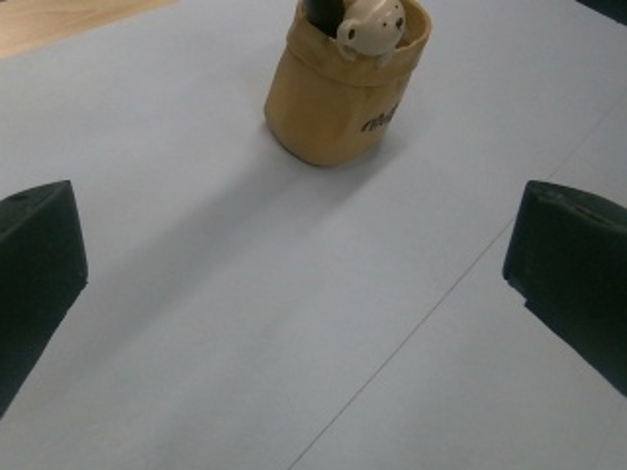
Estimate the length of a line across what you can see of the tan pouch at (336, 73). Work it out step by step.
Actual span ≈ 7.0 cm
Edge pixels: (282, 54), (400, 96)
Span in the image = √((400 - 282)² + (96 - 54)²) = 125 px
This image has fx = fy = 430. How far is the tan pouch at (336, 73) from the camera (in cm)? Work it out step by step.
Depth = focal length · actual span / span in the image = 430 · 7.0 / 125 = 24.1 cm
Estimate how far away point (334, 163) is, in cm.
25.6
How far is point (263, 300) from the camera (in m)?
0.210
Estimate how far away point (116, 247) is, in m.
0.214
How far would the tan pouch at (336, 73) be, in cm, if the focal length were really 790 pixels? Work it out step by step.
Depth = focal length · actual span / span in the image = 790 · 7.0 / 125 = 44.2 cm
